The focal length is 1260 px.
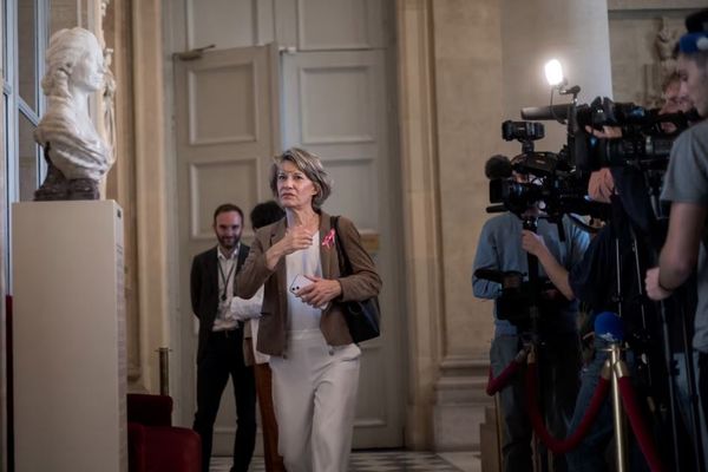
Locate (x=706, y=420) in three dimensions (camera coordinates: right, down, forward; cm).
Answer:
(100, 52, 355)

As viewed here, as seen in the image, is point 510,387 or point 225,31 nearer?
point 510,387

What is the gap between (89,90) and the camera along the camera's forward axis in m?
5.32

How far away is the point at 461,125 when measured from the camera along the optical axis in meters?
9.78

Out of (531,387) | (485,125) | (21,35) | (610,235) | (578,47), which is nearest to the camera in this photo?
(610,235)

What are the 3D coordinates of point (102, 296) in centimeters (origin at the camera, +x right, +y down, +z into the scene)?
(-99, 24, 494)

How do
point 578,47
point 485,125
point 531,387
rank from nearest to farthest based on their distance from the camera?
point 531,387
point 578,47
point 485,125

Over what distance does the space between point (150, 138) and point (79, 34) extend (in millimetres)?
4435

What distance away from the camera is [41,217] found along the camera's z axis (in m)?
4.90

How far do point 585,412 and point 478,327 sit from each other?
5.06 m

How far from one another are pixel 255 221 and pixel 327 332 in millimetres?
2584

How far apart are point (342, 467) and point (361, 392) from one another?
4.87 meters

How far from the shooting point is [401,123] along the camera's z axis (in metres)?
9.91

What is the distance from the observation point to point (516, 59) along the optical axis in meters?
8.62

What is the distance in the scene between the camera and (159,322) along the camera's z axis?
9.56 metres

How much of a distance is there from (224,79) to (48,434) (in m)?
5.63

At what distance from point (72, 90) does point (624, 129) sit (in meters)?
2.35

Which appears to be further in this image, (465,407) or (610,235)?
(465,407)

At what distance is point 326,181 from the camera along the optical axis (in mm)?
5359

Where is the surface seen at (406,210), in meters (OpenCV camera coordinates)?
(0.41, -0.20, 9.80)

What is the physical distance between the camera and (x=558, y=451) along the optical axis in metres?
4.80

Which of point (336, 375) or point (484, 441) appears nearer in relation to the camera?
point (336, 375)

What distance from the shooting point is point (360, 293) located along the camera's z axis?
5176mm
